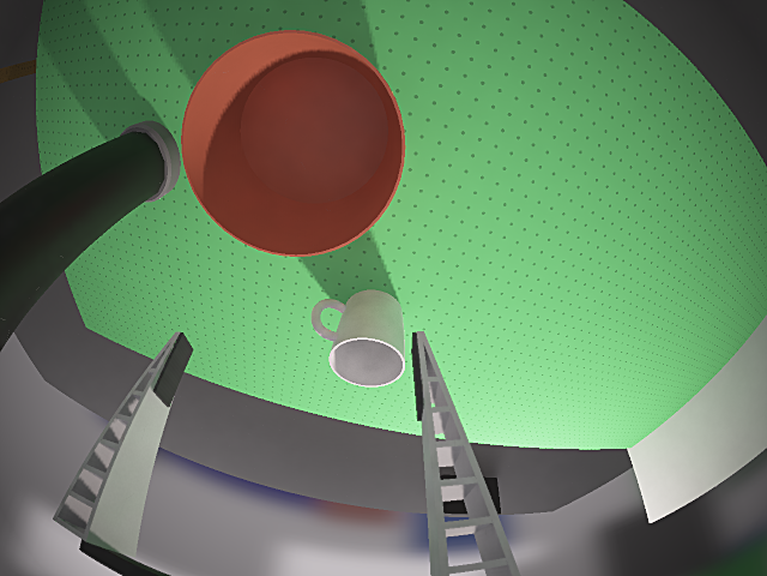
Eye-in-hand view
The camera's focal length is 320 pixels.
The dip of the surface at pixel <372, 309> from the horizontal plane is 86 deg.
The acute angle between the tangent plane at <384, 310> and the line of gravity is 4 deg.
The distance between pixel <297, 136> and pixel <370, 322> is 18.5 cm.
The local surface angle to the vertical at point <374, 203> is 7 deg.
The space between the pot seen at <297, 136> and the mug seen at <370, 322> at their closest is 8.5 cm.
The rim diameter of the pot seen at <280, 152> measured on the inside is 15.9 cm.
